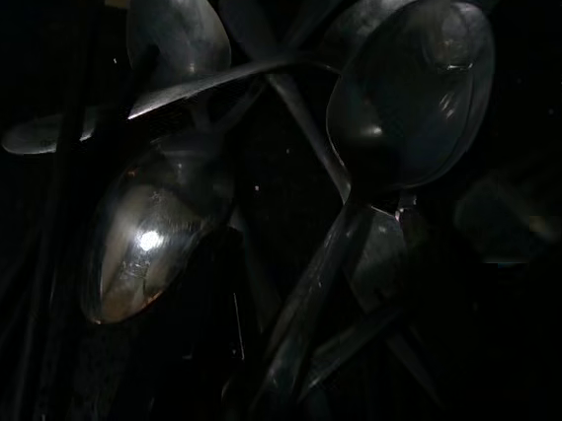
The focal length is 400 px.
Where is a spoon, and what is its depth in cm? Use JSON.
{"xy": [382, 122], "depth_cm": 10.5}
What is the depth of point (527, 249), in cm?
10.8
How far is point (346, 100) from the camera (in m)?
0.11
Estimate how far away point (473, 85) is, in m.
0.10
